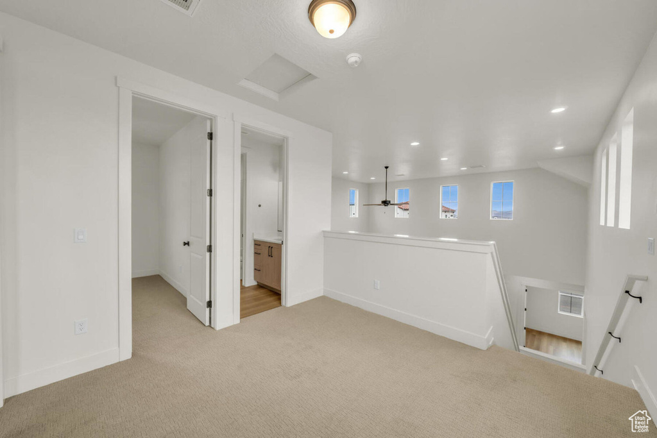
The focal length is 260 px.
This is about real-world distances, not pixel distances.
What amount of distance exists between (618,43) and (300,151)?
3137 millimetres

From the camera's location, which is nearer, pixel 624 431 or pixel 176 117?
pixel 624 431

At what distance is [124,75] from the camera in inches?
87.7

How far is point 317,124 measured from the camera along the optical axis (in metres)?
3.82

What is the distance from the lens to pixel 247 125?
312 centimetres

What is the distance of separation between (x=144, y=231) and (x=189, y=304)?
260 cm

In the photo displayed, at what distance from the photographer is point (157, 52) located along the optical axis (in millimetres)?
2166

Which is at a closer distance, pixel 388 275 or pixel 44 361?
pixel 44 361

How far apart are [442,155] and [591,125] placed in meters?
2.39

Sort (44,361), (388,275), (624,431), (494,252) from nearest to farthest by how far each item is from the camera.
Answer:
1. (624,431)
2. (44,361)
3. (494,252)
4. (388,275)

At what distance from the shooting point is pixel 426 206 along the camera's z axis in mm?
9180

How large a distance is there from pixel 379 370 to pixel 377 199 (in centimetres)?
918

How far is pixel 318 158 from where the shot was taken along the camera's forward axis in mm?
4035

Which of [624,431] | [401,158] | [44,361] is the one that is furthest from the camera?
[401,158]

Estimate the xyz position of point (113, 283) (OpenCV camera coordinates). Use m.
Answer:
(-1.83, 0.55, 2.21)

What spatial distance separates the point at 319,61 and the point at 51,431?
10.2 ft

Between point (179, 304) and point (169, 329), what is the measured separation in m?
0.81

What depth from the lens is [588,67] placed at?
7.25ft

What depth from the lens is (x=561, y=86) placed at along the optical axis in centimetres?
254

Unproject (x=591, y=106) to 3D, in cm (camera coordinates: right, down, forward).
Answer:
(302, -129, 297)

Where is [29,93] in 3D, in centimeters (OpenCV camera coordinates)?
(-211, -88, 182)

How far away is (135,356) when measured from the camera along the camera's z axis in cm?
232

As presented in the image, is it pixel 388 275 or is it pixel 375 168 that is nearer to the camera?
pixel 388 275
